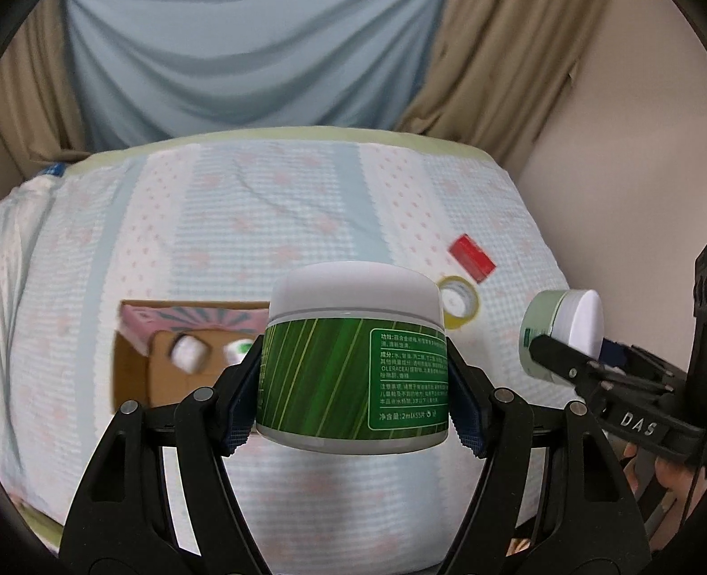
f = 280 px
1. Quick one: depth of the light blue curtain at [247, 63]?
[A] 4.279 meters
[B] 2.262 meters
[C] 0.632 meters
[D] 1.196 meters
[C]
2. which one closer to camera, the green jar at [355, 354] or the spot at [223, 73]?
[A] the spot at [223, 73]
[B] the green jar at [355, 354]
[B]
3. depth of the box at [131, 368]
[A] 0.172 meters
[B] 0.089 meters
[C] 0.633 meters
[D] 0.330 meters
[D]
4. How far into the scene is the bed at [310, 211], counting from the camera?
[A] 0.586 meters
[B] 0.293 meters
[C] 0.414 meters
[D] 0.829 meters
[A]
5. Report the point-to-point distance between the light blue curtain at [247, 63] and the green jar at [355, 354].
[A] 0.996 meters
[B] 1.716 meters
[A]
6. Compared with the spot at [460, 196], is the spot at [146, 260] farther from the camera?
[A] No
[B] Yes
[A]
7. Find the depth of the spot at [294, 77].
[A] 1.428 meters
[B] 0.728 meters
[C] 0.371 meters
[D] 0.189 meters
[B]
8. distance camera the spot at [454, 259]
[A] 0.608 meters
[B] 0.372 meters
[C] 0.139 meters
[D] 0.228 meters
[A]
